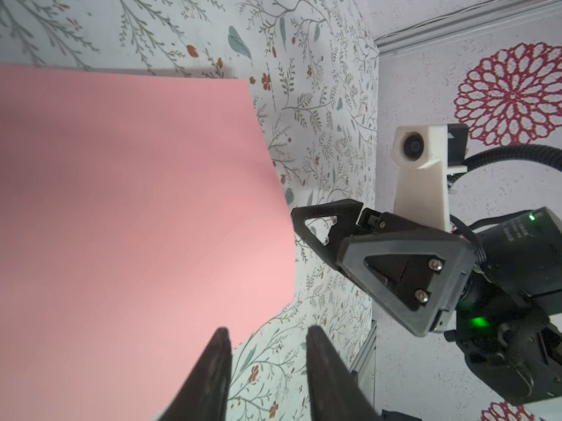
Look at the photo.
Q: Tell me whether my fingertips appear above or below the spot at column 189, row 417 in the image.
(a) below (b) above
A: b
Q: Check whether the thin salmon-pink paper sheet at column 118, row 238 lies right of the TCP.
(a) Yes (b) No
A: b
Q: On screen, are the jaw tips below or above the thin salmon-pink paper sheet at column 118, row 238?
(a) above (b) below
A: b
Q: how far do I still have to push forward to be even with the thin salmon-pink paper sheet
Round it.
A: 6 cm.
